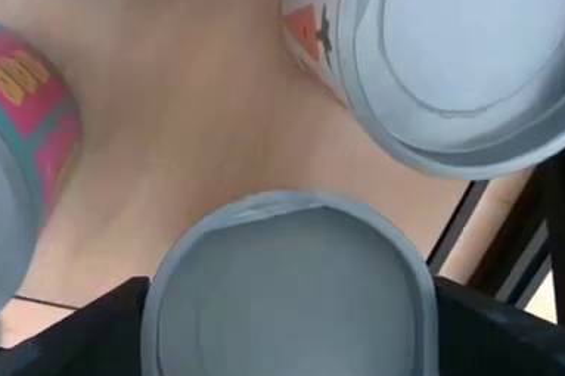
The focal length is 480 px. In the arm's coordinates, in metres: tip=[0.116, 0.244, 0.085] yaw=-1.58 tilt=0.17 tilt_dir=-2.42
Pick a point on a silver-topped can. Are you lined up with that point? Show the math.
Silver-topped can: at (286, 335)
Spot straight below the gripper: (295, 294)
Gap right in the picture ≈ -0.004 m
Gap up in the picture ≈ -0.005 m
Picture right, in the arm's axes = (cos(yaw), sin(yaw)) = (cos(-1.58), sin(-1.58)) = (-0.009, -1.000)
Picture up, in the arm's axes = (-sin(yaw), cos(yaw)) = (1.000, -0.009)
Move = gap right × picture right + gap up × picture up = -0.004 × (-0.009, -1.000) + (-0.005) × (1.000, -0.009) = (-0.005, 0.004) m
Target = tip + move = (0.116, 0.244) + (-0.005, 0.004) = (0.111, 0.248) m
Length of the move = √((-0.005)² + 0.004²) = 0.006 m
Lined up (within 0.02 m)? 0.006 < 0.02, so yes
